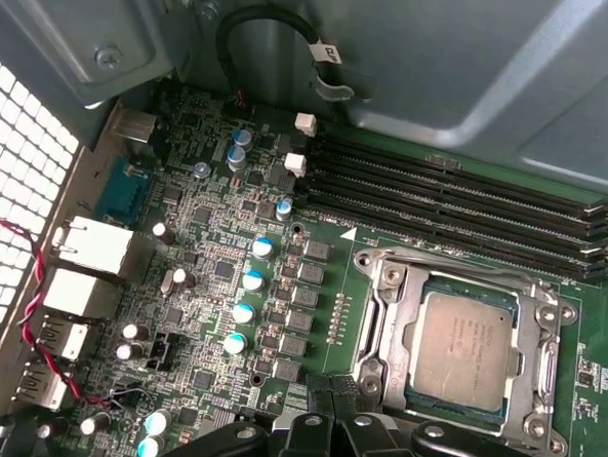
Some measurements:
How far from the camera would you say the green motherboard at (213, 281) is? 6.9 inches
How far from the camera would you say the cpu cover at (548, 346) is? 6.7 inches
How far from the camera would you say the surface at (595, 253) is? 7.0 inches
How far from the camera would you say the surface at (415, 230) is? 7.2 inches
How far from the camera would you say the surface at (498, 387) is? 6.4 inches
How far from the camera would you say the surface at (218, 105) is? 7.8 inches
